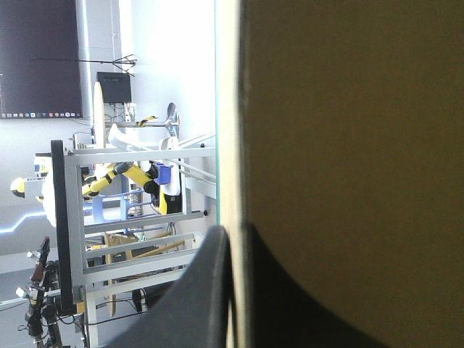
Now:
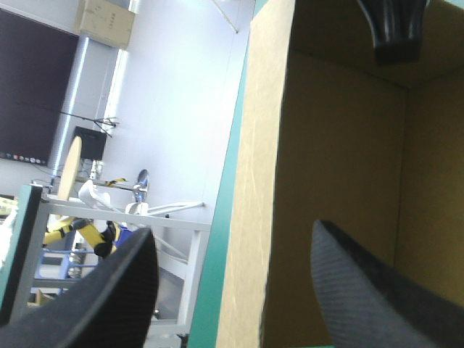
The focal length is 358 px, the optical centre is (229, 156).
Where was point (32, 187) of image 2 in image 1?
[52, 142]
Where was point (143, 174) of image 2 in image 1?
[171, 108]
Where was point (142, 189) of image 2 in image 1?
[173, 123]
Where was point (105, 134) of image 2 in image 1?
[127, 74]
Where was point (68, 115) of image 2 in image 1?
[87, 62]
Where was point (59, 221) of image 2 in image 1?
[105, 168]
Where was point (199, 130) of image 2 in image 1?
[214, 48]
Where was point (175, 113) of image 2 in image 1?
[188, 36]
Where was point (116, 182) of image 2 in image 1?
[147, 121]
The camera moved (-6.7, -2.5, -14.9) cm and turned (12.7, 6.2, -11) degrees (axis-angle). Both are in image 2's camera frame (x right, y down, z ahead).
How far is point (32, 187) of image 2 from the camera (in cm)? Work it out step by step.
Same point in image 1: (52, 142)
Lens distortion: small
With the camera's turn undone = (52, 142) rotated by (-12.7, -6.2, 11) degrees = (-2, 183)
Disparity in x = -2 − 32 = -34 px
Pixels from centre = -2 − 229 = -231 px
Depth = (focal length × move right − pixels from centre × move ahead) / disparity = (358 × (-6.7) − (-231) × (-14.9)) / (-34) = (-2398.6 − 3441.9) / (-34) = -5840.5 / (-34) = 171.8 cm
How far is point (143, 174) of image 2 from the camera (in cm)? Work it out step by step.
Same point in image 1: (171, 108)
Lens distortion: small
With the camera's turn undone = (171, 108) rotated by (-12.7, -6.2, 11) degrees = (134, 173)
Disparity in x = 134 − 143 = -9 px, too small to triangulate
Depth ≈ 421.0 cm
